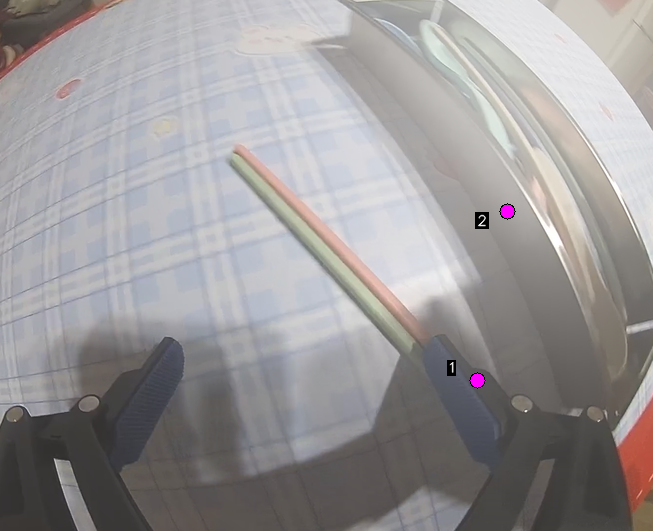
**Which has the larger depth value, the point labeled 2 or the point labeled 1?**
point labeled 2

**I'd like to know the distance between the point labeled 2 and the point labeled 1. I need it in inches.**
3.2

